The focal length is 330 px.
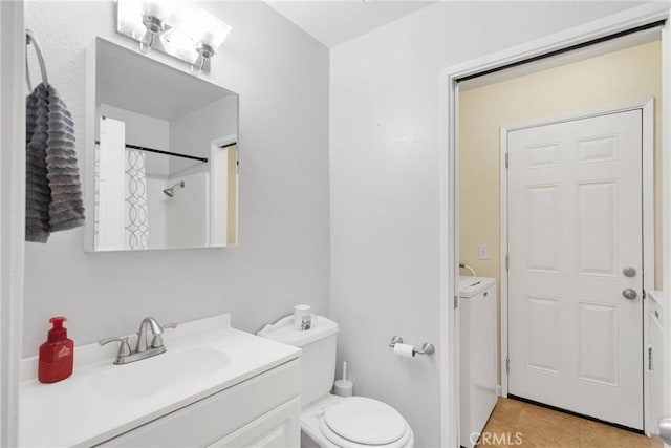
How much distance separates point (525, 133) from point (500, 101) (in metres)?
0.34

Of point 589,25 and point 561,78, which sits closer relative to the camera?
point 589,25

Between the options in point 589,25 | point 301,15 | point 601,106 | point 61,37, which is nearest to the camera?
point 61,37

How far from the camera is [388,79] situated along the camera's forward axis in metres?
1.82

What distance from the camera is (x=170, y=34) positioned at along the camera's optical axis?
1.28 m

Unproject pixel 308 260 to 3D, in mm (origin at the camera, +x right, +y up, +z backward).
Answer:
(-152, -209, -1896)

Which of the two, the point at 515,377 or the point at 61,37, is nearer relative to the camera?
the point at 61,37

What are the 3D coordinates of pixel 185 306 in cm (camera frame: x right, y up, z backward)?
(-60, -33, -133)

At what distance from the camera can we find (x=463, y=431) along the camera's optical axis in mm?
1852

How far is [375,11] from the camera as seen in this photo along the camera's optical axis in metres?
1.72

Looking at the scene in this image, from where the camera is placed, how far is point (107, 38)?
44.6 inches

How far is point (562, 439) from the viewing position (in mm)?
2018

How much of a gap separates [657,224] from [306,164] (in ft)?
6.97

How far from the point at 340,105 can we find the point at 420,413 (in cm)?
175

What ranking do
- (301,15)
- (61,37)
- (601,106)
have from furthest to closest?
1. (601,106)
2. (301,15)
3. (61,37)

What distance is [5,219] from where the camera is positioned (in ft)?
0.96

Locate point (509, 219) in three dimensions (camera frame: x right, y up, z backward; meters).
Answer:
(1.32, 0.03, -2.54)

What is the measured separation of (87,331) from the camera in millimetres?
1072

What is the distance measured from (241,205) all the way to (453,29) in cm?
132

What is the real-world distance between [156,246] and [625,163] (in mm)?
2667

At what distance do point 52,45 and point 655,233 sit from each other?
3024mm

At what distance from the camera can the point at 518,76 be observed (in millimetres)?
2467

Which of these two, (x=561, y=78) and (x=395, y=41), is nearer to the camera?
(x=395, y=41)
